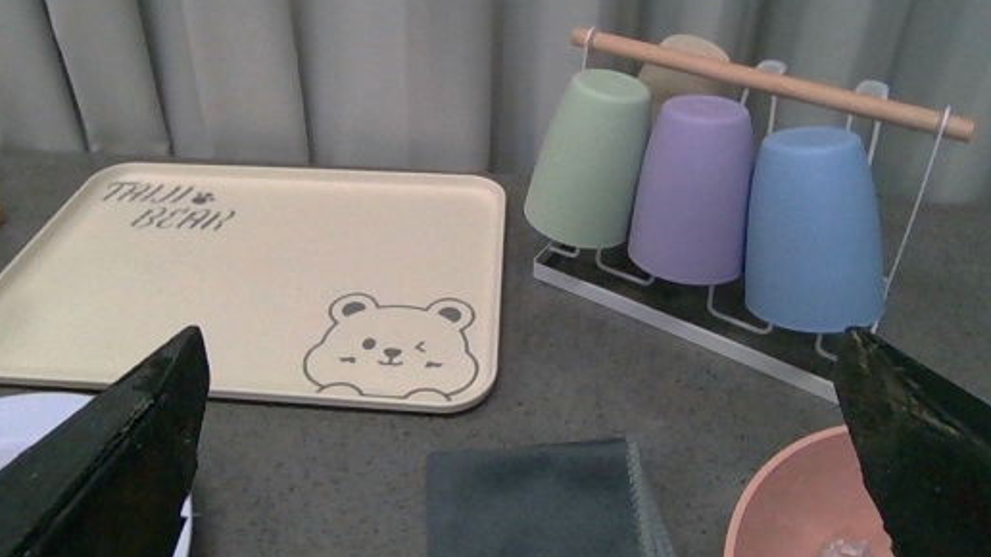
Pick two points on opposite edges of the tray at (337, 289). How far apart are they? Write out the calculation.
Actual span: about 38.0 cm
Edges: (2, 271), (499, 296)
Apparent span = sqrt((499 - 2)^2 + (296 - 271)^2) = 498 px
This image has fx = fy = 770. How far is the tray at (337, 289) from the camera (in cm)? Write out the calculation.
Depth = focal length * actual span / apparent span = 770 * 38.0 / 498 = 58.8 cm
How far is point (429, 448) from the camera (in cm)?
45.0
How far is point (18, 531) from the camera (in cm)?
6.5
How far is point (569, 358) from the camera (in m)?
0.513
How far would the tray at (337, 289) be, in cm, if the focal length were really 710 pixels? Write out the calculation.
Depth = focal length * actual span / apparent span = 710 * 38.0 / 498 = 54.2 cm
